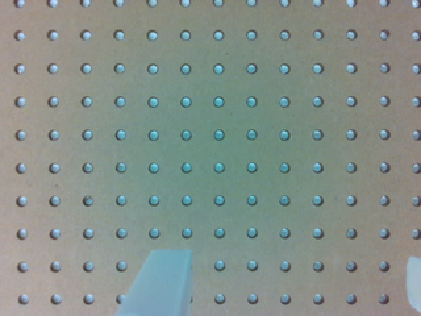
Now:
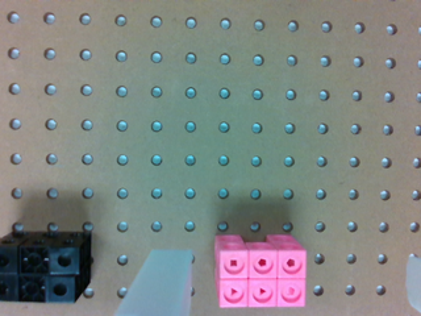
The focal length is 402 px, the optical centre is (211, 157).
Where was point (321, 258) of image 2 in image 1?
out of view
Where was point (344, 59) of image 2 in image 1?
out of view
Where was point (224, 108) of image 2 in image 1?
[383, 281]
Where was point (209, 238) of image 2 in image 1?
out of view
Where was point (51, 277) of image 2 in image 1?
out of view
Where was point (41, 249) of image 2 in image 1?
out of view
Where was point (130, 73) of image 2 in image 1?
[293, 249]
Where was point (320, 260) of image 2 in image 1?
out of view
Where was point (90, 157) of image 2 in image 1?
out of view
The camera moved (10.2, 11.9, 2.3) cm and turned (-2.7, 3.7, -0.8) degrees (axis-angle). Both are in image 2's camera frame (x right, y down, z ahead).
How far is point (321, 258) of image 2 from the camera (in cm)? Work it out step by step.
In image 1: out of view, so can't triangulate
Depth ≈ 31.7 cm
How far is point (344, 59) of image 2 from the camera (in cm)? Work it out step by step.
In image 1: out of view, so can't triangulate
Depth ≈ 30.7 cm
